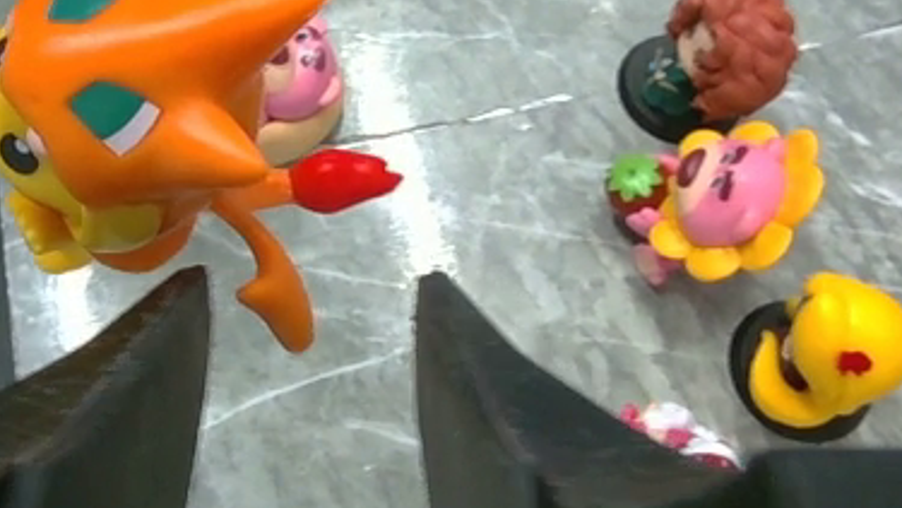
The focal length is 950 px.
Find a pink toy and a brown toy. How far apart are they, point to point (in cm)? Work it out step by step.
Pink toy: pixel (746, 184), depth: about 28.1 cm
Brown toy: pixel (720, 63), depth: about 30.7 cm
Gap across the image: about 3.9 cm
Depth gap = 30.7 - 28.1 = 2.6 cm
Distance = sqrt(gap across the image^2 + depth gap^2) = sqrt(3.9^2 + 2.6^2) = 4.7 cm
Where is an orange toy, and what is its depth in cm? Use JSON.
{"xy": [116, 92], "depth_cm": 11.5}
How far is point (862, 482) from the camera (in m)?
0.034
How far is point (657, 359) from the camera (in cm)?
31.4
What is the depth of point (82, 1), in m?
0.116
